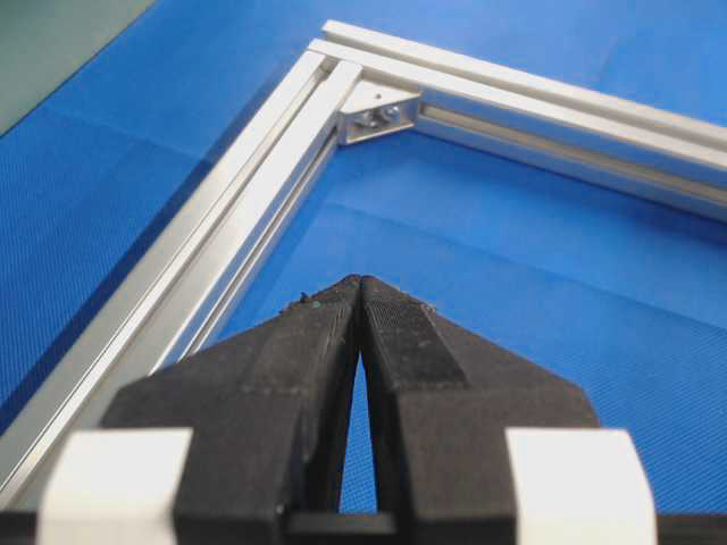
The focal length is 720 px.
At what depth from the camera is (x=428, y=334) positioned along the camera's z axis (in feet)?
0.331

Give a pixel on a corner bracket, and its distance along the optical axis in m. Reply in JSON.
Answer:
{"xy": [382, 110], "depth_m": 0.336}

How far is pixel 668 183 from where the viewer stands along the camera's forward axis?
323 millimetres

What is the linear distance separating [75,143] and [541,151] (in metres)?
0.215

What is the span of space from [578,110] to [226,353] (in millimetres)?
285

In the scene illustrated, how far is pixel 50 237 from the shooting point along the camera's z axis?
0.967ft

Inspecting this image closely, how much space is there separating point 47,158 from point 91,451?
29.0 centimetres

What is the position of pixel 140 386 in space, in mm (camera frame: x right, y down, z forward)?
(-22, 13, 77)

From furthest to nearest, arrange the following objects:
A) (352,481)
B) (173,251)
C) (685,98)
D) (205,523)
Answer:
(685,98), (173,251), (352,481), (205,523)

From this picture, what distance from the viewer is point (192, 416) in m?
0.071

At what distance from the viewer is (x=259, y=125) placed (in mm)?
313

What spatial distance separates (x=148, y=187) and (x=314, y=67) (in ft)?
0.321

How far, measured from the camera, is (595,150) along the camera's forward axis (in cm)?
32.7

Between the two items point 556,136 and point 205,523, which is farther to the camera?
point 556,136

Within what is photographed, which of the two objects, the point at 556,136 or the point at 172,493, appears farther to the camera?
the point at 556,136

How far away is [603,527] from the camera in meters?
0.060

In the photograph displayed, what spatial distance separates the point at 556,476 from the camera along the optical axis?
0.064m

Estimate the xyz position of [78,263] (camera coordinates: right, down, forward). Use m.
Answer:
(-0.108, -0.001, 0.286)
